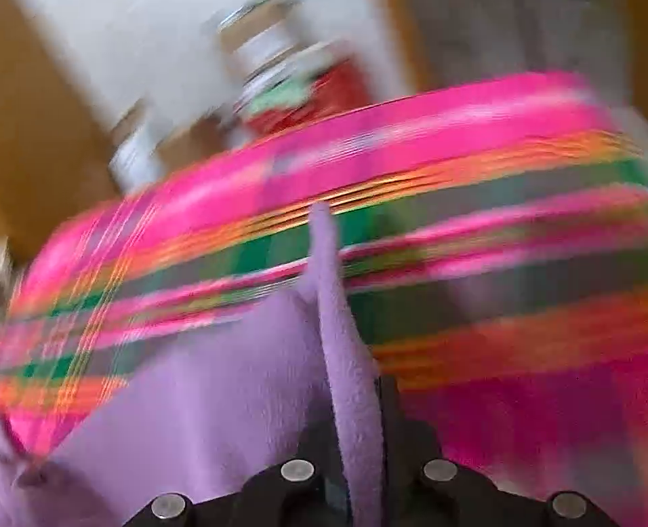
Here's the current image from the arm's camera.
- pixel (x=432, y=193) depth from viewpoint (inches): 10.1
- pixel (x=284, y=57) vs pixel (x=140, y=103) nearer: pixel (x=284, y=57)
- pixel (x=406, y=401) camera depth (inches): 6.8
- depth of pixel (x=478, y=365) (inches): 6.6
